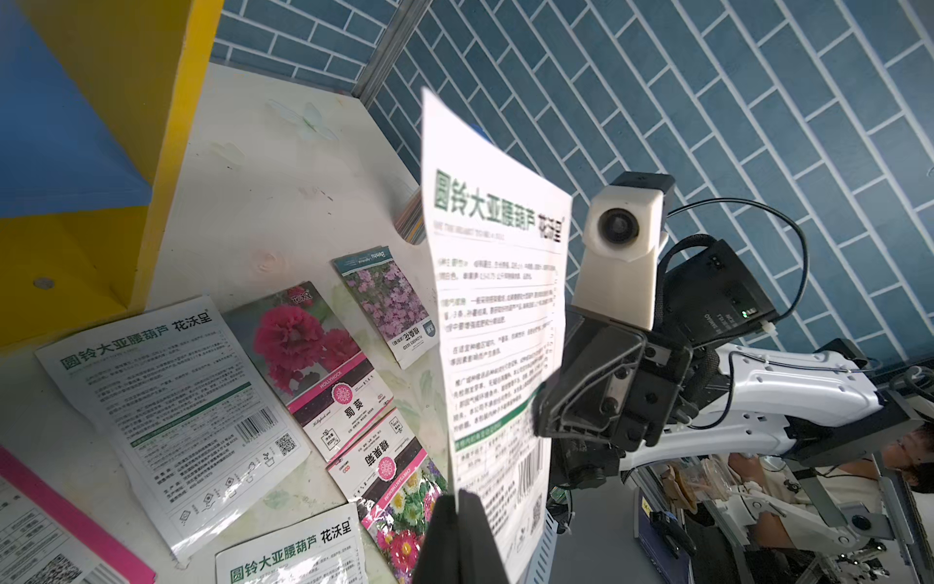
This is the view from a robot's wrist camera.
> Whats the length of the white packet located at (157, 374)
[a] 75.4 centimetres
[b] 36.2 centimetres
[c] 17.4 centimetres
c
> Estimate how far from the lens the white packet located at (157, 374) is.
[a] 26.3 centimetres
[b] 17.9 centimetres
a
